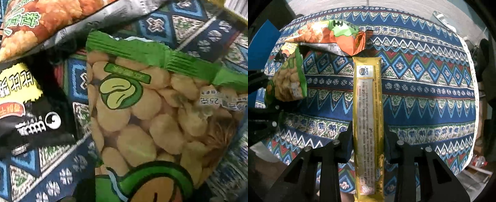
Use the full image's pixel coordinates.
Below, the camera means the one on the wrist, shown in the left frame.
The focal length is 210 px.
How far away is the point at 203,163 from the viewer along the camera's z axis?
75 millimetres

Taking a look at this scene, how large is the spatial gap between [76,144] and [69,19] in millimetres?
85

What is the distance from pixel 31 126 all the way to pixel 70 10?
7.5cm

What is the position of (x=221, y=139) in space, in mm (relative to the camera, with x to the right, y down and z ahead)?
(40, 16, 78)

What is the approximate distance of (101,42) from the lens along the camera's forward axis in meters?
0.094

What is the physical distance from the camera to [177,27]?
160 millimetres

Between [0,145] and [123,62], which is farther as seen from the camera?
[0,145]

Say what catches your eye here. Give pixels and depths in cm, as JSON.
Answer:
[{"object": "black snack bag", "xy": [12, 110], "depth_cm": 12.3}]

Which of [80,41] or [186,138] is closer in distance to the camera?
[186,138]

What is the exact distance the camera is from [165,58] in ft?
0.299

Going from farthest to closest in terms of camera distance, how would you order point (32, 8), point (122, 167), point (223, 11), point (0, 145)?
point (223, 11) → point (0, 145) → point (32, 8) → point (122, 167)

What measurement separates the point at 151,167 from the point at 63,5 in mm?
95

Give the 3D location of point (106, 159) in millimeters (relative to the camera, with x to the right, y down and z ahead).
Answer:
(-7, 22, 75)

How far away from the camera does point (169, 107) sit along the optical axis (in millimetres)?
79

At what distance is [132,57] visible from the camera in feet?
0.303

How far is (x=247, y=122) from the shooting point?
130 mm

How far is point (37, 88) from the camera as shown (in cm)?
12.8
